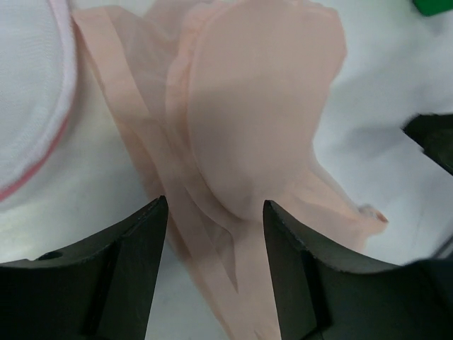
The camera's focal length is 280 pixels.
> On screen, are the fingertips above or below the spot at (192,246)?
above
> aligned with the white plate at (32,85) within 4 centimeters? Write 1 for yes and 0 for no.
0
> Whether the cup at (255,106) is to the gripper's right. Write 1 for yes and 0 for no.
1
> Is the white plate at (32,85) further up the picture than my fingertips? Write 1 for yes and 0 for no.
1
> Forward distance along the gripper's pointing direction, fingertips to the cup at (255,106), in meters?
0.074
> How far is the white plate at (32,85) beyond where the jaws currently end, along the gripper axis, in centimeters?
3.0
